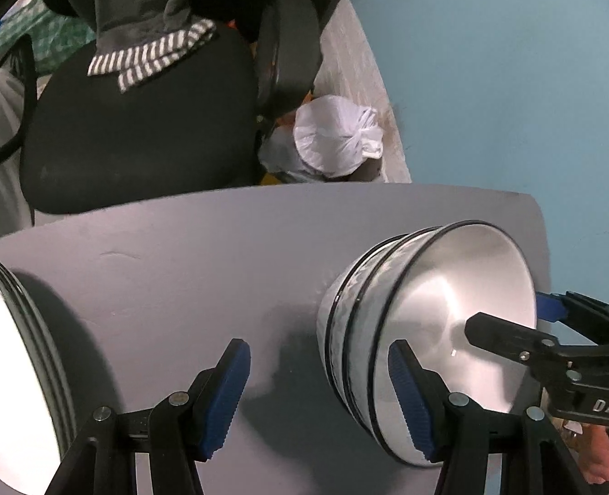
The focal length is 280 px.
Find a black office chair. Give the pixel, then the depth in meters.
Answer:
[137, 114], 0.359 meters

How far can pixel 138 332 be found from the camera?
0.144 m

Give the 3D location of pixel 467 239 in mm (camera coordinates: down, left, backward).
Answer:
(-5, -76, -115)

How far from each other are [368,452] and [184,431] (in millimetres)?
177

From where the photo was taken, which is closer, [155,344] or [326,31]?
[155,344]

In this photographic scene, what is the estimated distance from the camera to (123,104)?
35.2 centimetres

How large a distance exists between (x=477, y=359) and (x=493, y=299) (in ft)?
0.120

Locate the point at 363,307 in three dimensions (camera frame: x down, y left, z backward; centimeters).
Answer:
(2.1, -2.1, -9.6)

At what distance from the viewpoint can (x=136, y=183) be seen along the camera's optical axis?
361 mm

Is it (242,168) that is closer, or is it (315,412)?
(315,412)

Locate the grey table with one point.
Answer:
(210,283)

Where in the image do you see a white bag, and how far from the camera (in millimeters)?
(342, 141), 573 millimeters

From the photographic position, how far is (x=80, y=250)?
13.8 centimetres

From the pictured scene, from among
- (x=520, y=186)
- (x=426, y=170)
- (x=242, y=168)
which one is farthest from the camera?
(x=426, y=170)

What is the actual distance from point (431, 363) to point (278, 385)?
96 mm

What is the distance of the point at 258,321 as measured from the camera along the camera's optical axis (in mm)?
165

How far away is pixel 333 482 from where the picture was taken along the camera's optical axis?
0.162m

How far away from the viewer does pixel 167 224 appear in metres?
0.156

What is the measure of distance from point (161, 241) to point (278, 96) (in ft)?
0.685

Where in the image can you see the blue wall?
[524, 78]

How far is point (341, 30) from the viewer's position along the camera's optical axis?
66.1 cm
